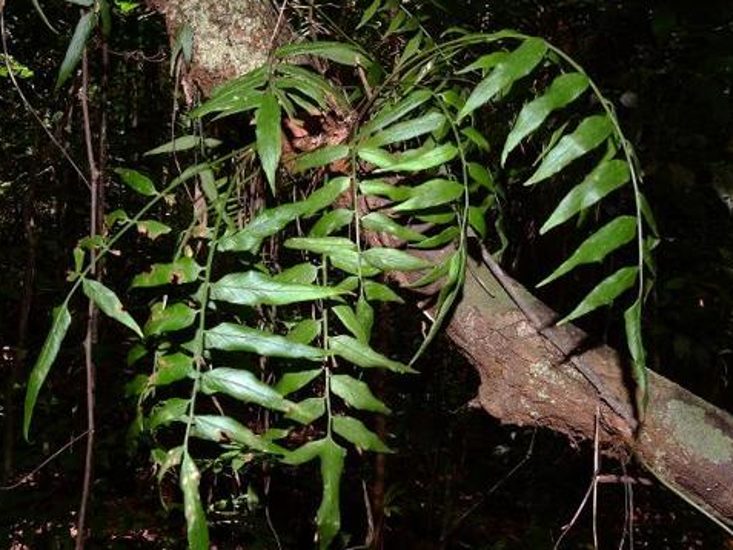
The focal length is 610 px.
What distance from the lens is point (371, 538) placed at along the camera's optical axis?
1.44 m

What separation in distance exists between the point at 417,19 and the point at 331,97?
425mm

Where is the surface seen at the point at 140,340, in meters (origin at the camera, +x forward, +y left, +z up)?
(0.90, 0.34, -0.10)

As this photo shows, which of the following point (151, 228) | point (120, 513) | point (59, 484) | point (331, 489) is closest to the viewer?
point (331, 489)

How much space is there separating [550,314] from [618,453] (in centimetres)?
25

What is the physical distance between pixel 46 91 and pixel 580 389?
8.98 ft

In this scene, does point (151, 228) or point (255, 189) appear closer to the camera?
point (151, 228)

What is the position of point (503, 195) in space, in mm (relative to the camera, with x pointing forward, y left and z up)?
(1139, -249, 144)

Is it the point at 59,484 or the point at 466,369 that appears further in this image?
the point at 59,484

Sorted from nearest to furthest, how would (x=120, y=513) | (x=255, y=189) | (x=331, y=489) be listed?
(x=331, y=489), (x=255, y=189), (x=120, y=513)

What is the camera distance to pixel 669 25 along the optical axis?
1.36 m

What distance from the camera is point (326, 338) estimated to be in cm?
82

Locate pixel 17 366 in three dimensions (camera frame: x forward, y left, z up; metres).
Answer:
(2.12, 1.26, -0.33)

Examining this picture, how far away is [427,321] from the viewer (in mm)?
1070

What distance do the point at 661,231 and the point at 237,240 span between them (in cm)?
189

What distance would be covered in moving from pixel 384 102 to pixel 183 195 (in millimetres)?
1235

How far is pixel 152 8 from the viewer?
1.12m

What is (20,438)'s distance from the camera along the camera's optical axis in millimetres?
2683

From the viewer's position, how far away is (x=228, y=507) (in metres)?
2.08

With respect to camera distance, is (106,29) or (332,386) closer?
(332,386)

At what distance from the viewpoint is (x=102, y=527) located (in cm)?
200

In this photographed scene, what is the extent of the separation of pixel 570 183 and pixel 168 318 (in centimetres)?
120

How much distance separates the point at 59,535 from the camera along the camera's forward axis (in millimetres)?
1887
